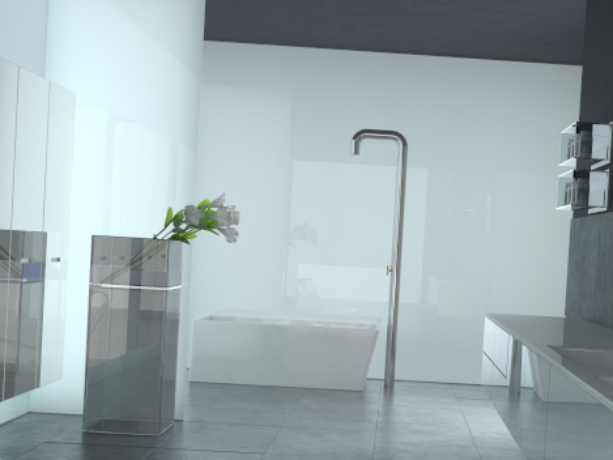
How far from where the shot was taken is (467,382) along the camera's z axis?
13.3 meters

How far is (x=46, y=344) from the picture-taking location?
880 centimetres

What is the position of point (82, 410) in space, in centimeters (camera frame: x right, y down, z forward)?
(-167, 137, 894)

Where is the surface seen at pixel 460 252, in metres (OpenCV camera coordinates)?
(1.78, 0.26, 13.32)

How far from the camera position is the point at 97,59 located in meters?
9.78

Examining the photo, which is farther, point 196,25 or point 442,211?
point 442,211

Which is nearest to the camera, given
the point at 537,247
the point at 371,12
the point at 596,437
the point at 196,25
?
the point at 596,437

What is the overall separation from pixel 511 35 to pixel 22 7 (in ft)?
16.5

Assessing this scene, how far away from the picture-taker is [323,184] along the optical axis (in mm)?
13466

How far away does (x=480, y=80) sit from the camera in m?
13.3

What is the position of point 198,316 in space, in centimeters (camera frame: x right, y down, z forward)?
(-124, 101, 1355)

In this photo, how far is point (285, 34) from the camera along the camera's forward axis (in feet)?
42.3

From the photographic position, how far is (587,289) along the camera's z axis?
836 centimetres

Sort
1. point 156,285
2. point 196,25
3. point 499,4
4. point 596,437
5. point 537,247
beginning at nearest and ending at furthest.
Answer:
point 596,437 < point 156,285 < point 196,25 < point 499,4 < point 537,247

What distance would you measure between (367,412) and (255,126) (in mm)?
4223

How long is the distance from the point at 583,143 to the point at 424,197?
218 inches

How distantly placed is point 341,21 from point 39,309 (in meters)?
4.81

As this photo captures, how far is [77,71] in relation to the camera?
9786 mm

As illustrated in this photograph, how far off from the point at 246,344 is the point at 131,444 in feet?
12.8

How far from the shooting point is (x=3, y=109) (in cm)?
767

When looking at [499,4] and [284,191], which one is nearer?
[499,4]

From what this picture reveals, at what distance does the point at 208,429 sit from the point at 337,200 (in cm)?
470
